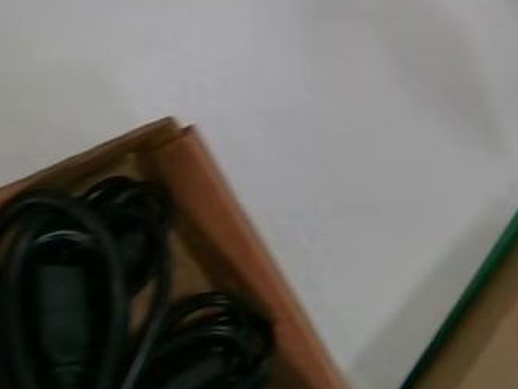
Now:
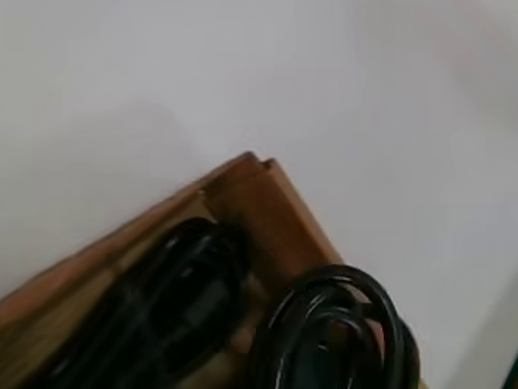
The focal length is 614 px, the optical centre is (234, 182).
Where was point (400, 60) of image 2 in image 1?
[345, 49]
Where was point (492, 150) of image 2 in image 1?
[430, 142]
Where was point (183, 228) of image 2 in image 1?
[107, 185]
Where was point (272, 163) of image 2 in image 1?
[190, 130]
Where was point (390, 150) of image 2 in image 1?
[326, 133]
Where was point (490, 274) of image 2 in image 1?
[416, 257]
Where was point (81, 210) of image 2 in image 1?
[13, 161]
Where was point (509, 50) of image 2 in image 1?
[458, 49]
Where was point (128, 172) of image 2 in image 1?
[62, 131]
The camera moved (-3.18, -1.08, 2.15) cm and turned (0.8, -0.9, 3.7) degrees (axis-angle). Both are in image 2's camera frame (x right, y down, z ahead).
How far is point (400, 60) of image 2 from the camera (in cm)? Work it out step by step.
Same point in image 1: (345, 49)
Lens distortion: small
Corrected for the turn = (345, 49) rotated by (-0.8, 0.9, -3.7) degrees = (346, 50)
Parallax in x = 346 - 400 = -54 px
Pixels from centre = 346 - 234 = 112 px
Depth = (focal length × move right - pixels from centre × move ahead) / parallax = (614 × (-3.18) - 112 × 2.15) / (-54) = (-1952.52 - 240.8) / (-54) = -2193.32 / (-54) = 40.6 cm
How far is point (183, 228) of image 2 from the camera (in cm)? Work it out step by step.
Same point in image 1: (107, 185)
Lens distortion: small
Corrected for the turn = (107, 185) rotated by (-0.8, 0.9, -3.7) degrees = (118, 201)
Parallax in x = 118 - 183 = -65 px
Pixels from centre = 118 - 234 = -116 px
Depth = (focal length × move right - pixels from centre × move ahead) / parallax = (614 × (-3.18) - (-116) × 2.15) / (-65) = (-1952.52 - (-249.4)) / (-65) = -1703.12 / (-65) = 26.2 cm
